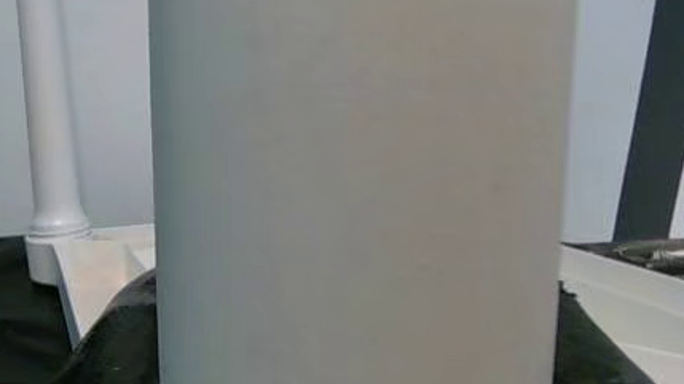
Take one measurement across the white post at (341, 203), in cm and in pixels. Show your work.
Physical span ≈ 3.6 cm
Edge pixels: (157, 203), (560, 203)
Span in the image = 560 − 157 = 403 px
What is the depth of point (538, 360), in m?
0.059
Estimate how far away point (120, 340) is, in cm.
6.9
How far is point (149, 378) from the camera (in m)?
0.065
